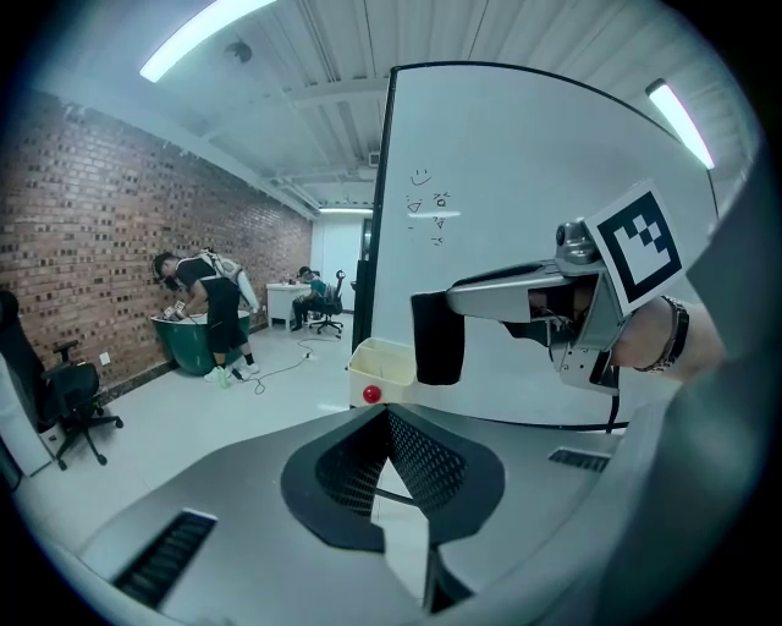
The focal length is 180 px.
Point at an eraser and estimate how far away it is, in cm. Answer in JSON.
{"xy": [438, 339], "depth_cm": 18.5}
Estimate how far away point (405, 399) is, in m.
0.30
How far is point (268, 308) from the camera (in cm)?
311.4
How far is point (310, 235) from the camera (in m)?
3.99
